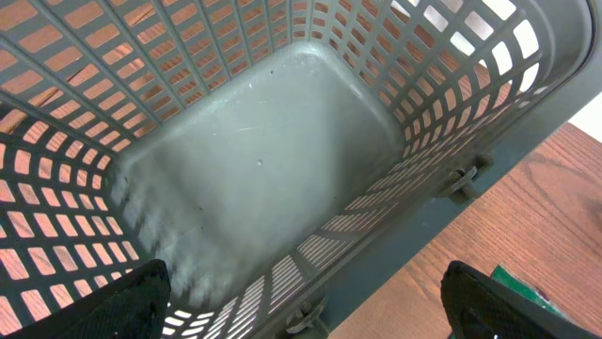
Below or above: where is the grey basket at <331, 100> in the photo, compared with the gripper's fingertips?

Above.

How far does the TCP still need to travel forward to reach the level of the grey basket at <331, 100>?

35.3cm.

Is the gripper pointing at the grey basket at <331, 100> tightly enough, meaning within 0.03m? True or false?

False.

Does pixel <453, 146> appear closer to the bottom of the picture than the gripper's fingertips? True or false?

False.

